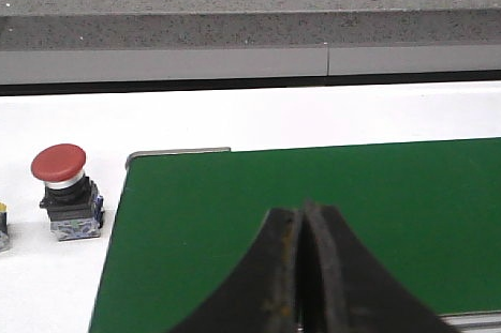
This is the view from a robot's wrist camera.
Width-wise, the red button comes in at 3.7 centimetres.
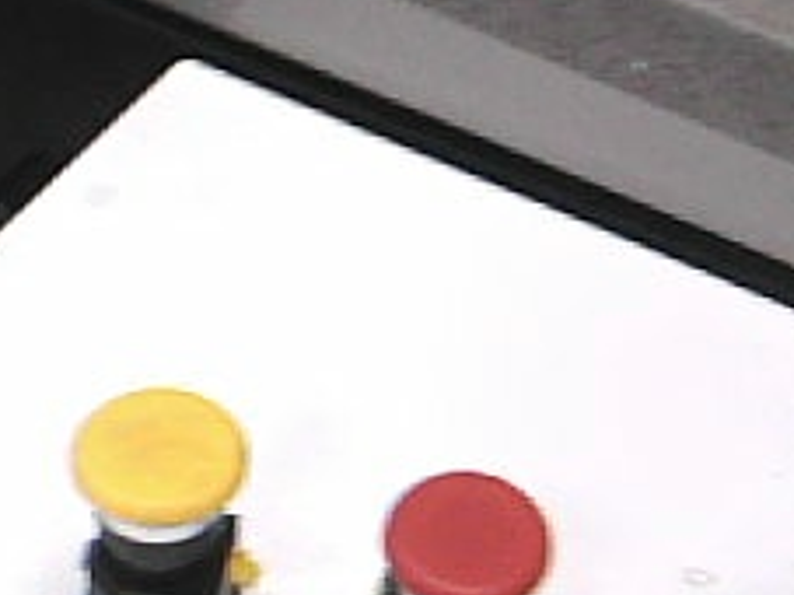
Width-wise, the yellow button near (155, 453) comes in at 3.6 centimetres.
